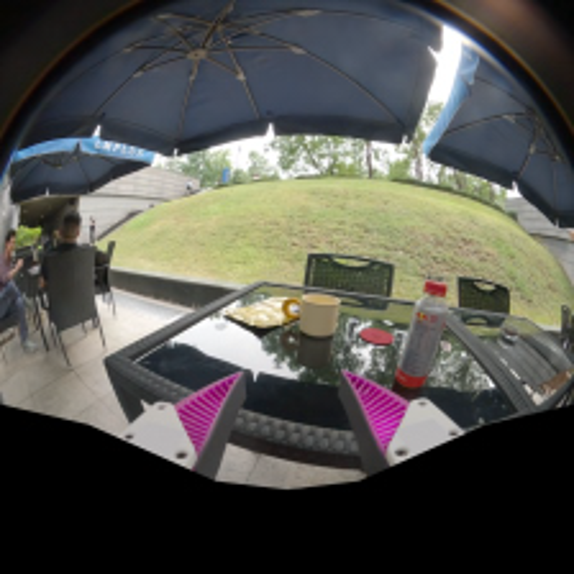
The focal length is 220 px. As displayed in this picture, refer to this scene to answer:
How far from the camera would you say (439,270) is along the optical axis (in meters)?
2.978

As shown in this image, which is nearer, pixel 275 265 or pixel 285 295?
pixel 285 295

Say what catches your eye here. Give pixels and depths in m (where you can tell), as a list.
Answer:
- table (308, 385): 0.327 m
- pale cup (319, 319): 0.487 m
- big dark umbrella (244, 65)
- person (70, 229)
- sloping green lawn (295, 226): 3.988 m
- red cap (436, 288): 0.288 m

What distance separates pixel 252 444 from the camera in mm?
214

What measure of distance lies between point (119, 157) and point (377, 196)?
4583 millimetres

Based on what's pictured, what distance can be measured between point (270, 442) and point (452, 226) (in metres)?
4.829

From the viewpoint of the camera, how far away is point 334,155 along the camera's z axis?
170.09 inches

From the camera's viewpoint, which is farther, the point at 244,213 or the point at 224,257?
the point at 244,213

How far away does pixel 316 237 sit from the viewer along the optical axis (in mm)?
3751

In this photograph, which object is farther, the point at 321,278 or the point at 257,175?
the point at 257,175

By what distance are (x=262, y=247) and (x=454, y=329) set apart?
11.330 ft

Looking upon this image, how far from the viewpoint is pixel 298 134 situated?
5.513 ft

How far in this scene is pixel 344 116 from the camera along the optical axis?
149.5 cm

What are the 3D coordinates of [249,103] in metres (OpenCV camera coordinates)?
(-0.337, -1.635, 1.473)

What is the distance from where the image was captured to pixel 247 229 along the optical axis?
413.8cm

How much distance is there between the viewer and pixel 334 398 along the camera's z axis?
29.6 cm

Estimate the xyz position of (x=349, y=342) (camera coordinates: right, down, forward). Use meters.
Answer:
(0.143, 0.127, 0.491)

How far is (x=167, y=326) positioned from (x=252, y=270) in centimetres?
296.6
